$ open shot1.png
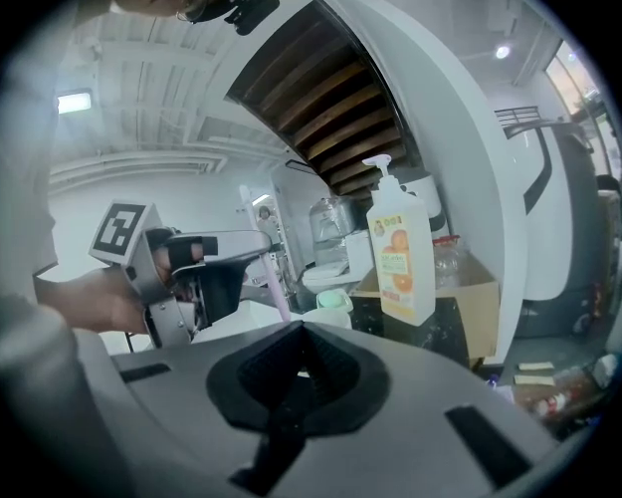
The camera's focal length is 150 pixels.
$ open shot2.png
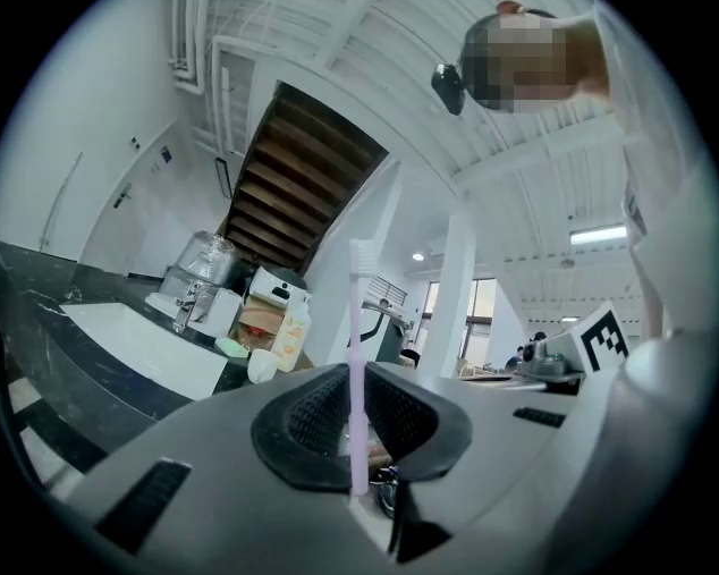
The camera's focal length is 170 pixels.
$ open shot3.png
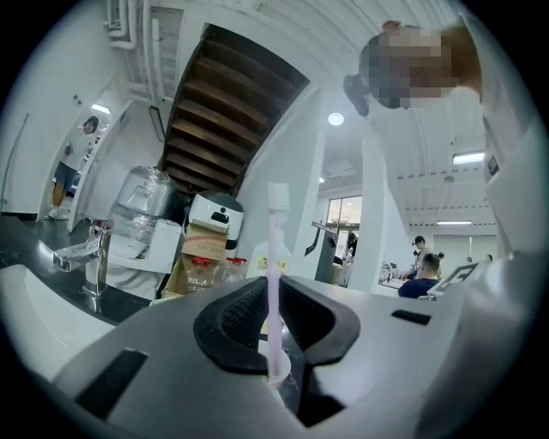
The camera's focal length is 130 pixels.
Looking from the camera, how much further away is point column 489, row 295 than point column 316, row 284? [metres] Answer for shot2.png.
3.847
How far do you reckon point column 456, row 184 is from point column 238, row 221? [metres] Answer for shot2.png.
2.794
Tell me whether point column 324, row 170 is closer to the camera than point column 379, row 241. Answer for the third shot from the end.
nope
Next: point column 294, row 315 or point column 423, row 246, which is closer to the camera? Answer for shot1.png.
point column 423, row 246
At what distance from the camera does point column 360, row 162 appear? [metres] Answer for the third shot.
4.334
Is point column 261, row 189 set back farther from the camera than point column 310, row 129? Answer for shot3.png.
yep
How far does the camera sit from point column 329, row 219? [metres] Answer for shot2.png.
2.109
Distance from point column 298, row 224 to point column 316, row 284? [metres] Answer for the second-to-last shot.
0.927
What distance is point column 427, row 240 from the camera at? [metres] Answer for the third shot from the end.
0.204
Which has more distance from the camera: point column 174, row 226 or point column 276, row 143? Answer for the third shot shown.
point column 276, row 143
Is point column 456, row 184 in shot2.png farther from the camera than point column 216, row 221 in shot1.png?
nope
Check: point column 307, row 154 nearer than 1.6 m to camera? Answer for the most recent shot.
yep
